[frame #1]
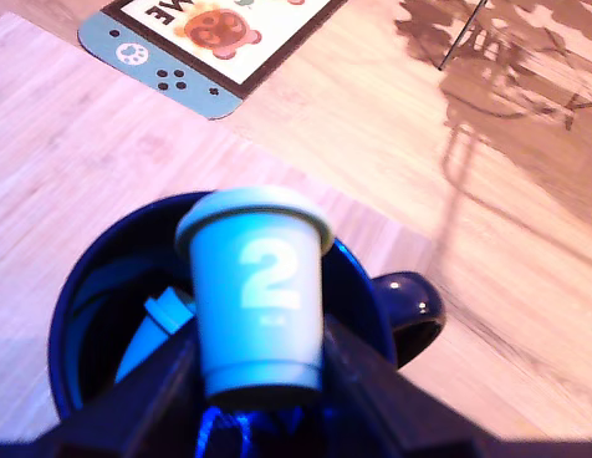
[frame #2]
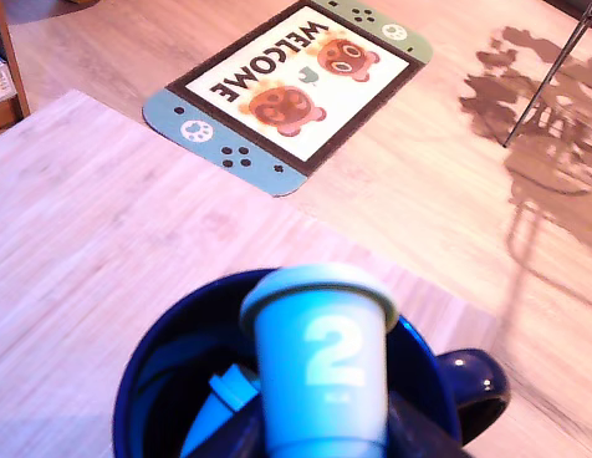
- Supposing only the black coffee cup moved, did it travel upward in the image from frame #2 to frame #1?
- yes
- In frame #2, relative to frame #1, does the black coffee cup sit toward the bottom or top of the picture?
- bottom
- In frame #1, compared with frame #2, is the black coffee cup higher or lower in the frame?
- higher
